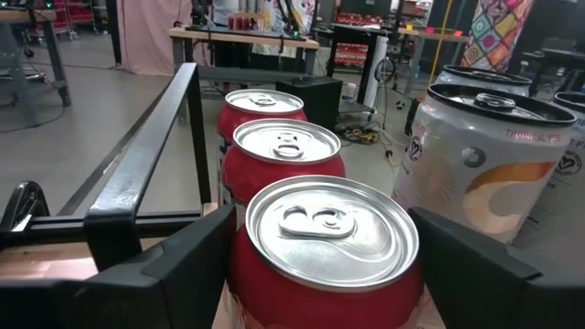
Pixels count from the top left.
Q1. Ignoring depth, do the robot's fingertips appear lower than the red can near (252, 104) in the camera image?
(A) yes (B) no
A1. A

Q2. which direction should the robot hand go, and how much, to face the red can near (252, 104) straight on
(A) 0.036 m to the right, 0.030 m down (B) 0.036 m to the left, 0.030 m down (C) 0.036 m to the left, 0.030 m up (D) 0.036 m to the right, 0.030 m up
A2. C

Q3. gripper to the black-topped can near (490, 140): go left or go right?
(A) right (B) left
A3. A

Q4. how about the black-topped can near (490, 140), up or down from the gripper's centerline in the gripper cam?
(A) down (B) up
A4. B

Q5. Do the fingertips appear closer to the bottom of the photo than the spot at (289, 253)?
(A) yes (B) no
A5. B

